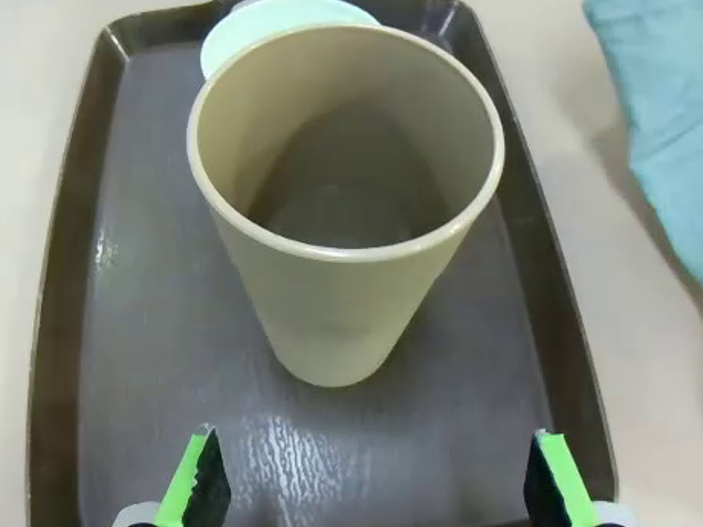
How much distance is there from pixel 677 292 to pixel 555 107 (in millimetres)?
160

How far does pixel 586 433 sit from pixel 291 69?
21.6 cm

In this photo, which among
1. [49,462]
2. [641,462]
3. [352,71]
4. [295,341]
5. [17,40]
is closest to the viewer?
[352,71]

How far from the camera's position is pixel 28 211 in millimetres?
319

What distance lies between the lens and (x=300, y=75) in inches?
6.88

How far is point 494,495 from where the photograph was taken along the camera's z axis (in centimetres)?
24.9

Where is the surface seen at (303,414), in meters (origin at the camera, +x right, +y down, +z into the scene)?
(-0.024, 0.074, 0.264)

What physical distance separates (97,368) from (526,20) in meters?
0.417

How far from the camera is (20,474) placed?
24.4cm

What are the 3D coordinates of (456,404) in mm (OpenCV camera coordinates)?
(53, 71, 271)

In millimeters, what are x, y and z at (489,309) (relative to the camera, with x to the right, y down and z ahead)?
(76, 25, 296)

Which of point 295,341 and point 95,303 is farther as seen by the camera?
point 95,303

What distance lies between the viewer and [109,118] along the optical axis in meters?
0.348

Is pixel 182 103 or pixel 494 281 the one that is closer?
pixel 494 281

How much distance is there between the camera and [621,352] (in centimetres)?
29.1

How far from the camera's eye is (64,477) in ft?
0.768

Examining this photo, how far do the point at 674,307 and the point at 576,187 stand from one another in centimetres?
10.2

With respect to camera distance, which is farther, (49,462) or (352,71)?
(49,462)

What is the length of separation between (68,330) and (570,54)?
16.39 inches

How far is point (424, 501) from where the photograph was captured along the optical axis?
0.247 metres

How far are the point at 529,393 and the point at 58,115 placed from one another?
0.365m

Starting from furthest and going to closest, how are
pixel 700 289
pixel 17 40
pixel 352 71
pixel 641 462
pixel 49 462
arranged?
pixel 17 40 → pixel 700 289 → pixel 641 462 → pixel 49 462 → pixel 352 71

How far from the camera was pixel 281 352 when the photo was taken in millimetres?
239
